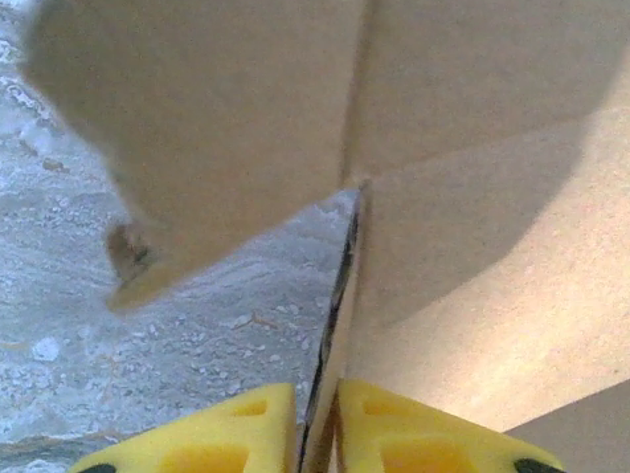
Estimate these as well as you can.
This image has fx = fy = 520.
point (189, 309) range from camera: 238 millimetres
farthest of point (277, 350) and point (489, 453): Point (277, 350)
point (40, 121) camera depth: 237 millimetres
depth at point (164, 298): 237 millimetres
